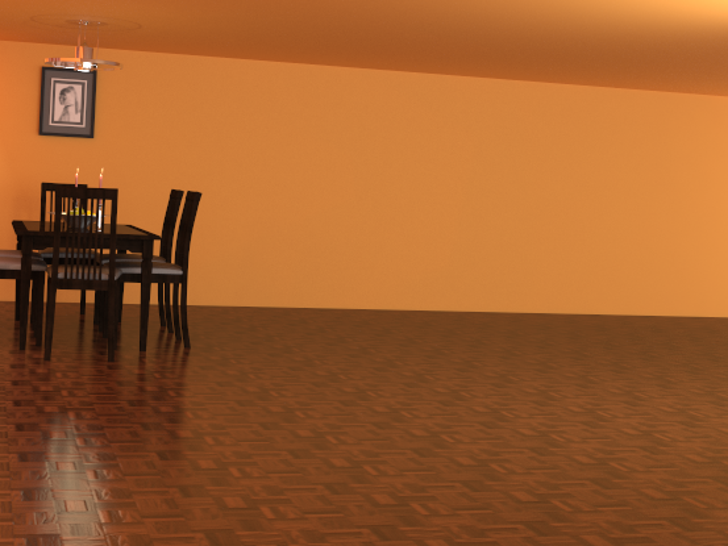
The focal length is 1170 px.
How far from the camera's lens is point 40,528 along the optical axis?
2.81 m

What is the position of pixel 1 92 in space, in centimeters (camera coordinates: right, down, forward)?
(-238, -118, 749)

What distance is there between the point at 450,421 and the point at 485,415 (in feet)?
0.74

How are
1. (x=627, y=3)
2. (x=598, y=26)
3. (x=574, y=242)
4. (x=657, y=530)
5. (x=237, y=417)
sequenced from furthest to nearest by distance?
(x=574, y=242) → (x=598, y=26) → (x=627, y=3) → (x=237, y=417) → (x=657, y=530)

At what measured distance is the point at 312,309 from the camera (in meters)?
8.14

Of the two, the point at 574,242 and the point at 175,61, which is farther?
the point at 574,242

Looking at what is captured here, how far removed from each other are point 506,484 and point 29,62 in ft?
17.0

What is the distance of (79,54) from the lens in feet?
20.8

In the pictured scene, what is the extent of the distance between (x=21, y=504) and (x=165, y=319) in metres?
3.80

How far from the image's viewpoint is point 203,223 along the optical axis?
798 cm

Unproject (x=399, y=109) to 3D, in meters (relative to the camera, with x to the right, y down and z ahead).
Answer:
(0.25, -1.17, 8.34)

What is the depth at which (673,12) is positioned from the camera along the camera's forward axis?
5256 mm

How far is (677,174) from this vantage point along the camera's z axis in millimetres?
9072

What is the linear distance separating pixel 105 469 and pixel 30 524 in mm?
578

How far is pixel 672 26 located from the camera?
5688 mm

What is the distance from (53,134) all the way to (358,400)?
377 centimetres

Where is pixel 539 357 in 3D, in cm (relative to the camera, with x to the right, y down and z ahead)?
(94, 45, 637)

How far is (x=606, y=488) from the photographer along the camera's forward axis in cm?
356

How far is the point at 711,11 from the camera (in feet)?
17.0

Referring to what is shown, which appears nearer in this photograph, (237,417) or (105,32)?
(237,417)

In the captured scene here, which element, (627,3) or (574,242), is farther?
(574,242)

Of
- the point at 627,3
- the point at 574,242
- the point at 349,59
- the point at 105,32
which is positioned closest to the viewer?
the point at 627,3

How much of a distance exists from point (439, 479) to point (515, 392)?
1.70 m
